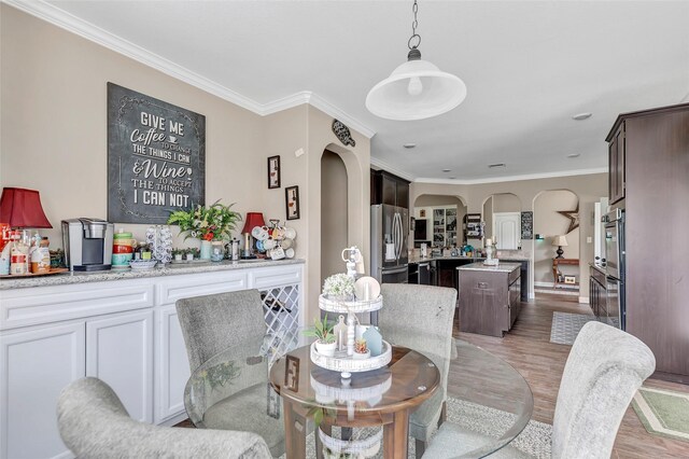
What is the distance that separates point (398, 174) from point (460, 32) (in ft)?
15.4

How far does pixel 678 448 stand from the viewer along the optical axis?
2.05 m

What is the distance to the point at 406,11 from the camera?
2039 mm

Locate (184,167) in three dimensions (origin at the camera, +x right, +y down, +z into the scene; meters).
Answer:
(-1.39, -0.54, 2.85)

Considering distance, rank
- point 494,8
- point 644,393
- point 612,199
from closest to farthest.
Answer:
point 494,8 < point 644,393 < point 612,199

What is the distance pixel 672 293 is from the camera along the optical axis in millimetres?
3004

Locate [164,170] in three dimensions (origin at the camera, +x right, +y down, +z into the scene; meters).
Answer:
(-1.48, -0.48, 2.70)

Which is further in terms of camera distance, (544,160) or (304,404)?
(544,160)

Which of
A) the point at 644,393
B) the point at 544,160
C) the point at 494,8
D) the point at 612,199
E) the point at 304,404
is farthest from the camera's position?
the point at 544,160

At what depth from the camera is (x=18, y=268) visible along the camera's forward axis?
172 cm

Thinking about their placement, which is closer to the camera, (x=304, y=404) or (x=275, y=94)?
(x=304, y=404)

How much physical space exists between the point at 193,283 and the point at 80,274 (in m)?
0.65

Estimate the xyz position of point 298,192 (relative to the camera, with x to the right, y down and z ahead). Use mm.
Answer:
(-457, -371, 3279)

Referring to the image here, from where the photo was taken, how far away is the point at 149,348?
2086 millimetres

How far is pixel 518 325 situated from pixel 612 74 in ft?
11.5

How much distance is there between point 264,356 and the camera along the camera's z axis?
1.70 metres

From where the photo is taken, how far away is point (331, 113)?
11.7 ft

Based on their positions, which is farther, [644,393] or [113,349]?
[644,393]

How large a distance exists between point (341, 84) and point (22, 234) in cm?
254

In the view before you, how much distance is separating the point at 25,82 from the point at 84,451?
2.49 metres

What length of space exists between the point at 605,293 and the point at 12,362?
548 cm

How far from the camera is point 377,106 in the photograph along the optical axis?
5.30ft

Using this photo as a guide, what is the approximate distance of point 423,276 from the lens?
6.15 metres
